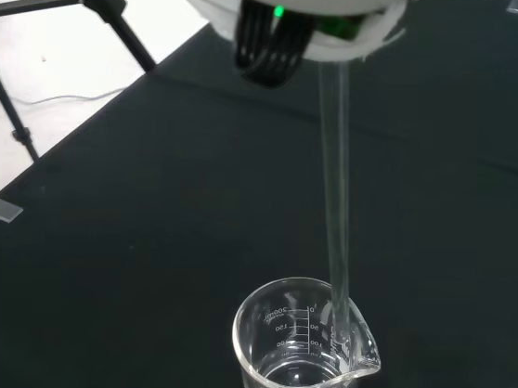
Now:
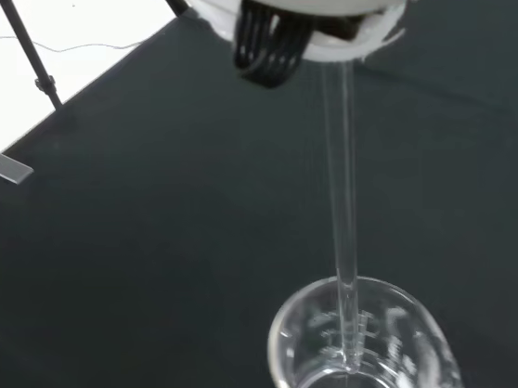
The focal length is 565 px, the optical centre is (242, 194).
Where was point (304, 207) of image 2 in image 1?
[264, 233]
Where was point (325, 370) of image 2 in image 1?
[282, 363]
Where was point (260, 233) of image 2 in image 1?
[226, 256]
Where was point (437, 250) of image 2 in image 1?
[374, 264]
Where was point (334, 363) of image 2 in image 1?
[289, 356]
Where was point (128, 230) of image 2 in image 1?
[111, 258]
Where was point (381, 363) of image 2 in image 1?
[324, 353]
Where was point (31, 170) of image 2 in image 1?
[21, 210]
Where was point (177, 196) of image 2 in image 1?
[153, 228]
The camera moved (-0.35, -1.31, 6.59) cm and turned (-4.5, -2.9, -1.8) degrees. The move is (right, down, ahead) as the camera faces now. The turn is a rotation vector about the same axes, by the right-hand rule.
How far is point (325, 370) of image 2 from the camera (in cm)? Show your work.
Match in image 1: (282, 363)
Lens distortion: small
Corrected for the turn = (282, 363) rotated by (4.5, 2.9, 1.8) degrees = (305, 318)
Disparity in y = 318 - 370 = -52 px
Pixels from centre = 318 - 194 = 124 px
Depth = (focal length * move down - pixels from centre * move ahead) / disparity = (565 * (-1.31) - 124 * 6.59) / (-52) = (-740.15 - 817.16) / (-52) = -1557.31 / (-52) = 29.9 cm
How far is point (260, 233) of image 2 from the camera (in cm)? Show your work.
Match in image 1: (226, 256)
Lens distortion: small
Corrected for the turn = (226, 256) rotated by (4.5, 2.9, 1.8) degrees = (253, 211)
Disparity in y = 211 - 233 = -22 px
Pixels from centre = 211 - 194 = 17 px
Depth = (focal length * move down - pixels from centre * move ahead) / disparity = (565 * (-1.31) - 17 * 6.59) / (-22) = (-740.15 - 112.03) / (-22) = -852.18 / (-22) = 38.7 cm
